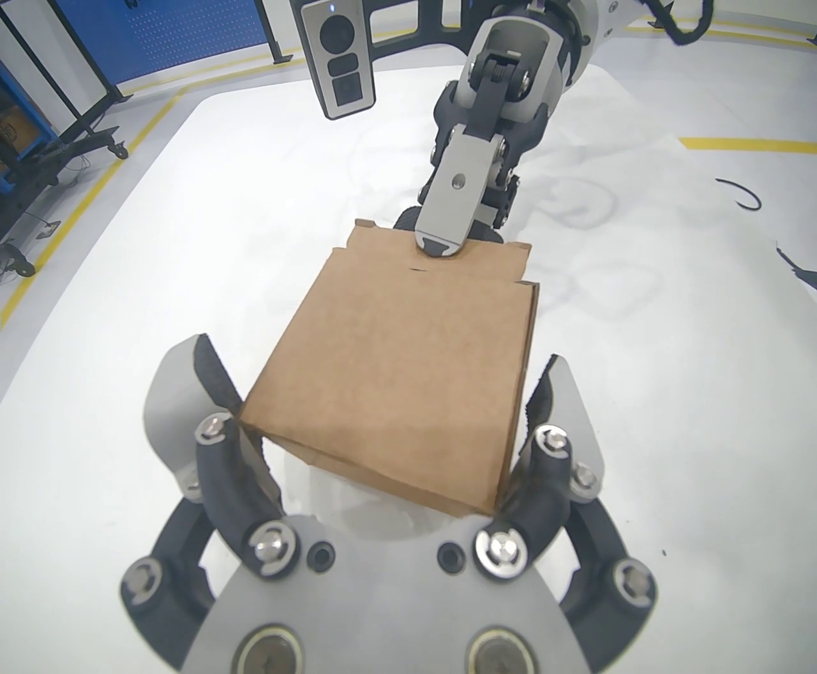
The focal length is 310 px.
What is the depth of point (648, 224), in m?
0.23
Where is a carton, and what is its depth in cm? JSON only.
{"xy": [396, 370], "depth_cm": 10.1}
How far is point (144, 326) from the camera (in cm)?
22.4
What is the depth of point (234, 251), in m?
0.26
